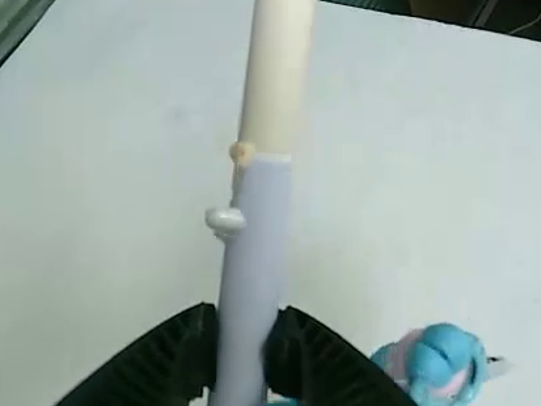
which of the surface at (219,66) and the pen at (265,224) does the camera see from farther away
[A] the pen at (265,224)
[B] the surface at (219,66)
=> [B] the surface at (219,66)
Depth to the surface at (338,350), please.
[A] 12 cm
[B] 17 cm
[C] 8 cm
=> [A] 12 cm
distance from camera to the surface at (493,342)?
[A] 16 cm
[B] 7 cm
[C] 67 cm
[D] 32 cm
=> [D] 32 cm
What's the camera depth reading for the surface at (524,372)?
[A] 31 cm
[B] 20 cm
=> [A] 31 cm
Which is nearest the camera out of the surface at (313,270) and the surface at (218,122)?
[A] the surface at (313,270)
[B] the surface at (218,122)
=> [A] the surface at (313,270)
